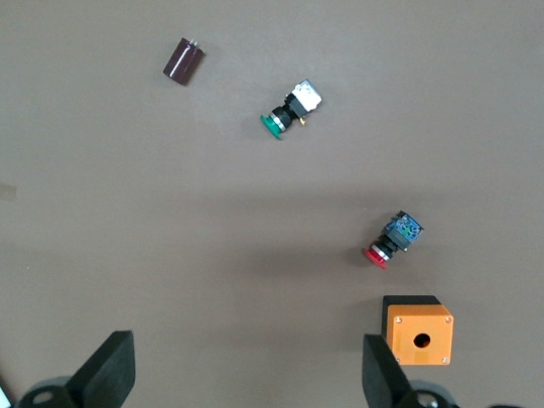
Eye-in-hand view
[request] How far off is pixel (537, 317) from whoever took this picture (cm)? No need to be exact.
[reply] Approx. 56 centimeters
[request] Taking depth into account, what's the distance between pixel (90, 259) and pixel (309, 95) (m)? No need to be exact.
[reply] Approx. 0.39 meters
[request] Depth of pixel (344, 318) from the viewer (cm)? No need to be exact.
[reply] Approx. 57 centimeters
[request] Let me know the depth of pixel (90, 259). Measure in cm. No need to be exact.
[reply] Approx. 57 centimeters
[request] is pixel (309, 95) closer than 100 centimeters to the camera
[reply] Yes
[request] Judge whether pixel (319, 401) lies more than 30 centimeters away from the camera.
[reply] Yes
